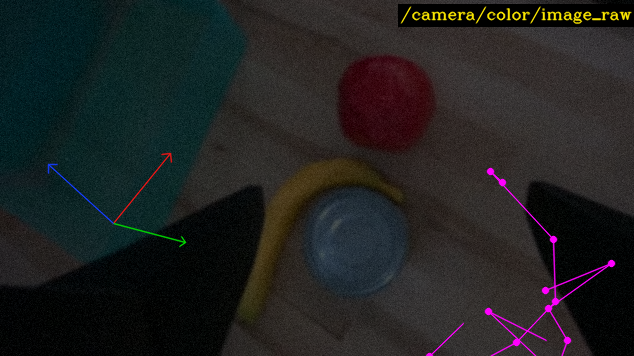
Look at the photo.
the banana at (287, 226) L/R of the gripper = Left
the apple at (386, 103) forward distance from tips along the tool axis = 173mm
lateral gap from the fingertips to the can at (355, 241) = Left: 20mm
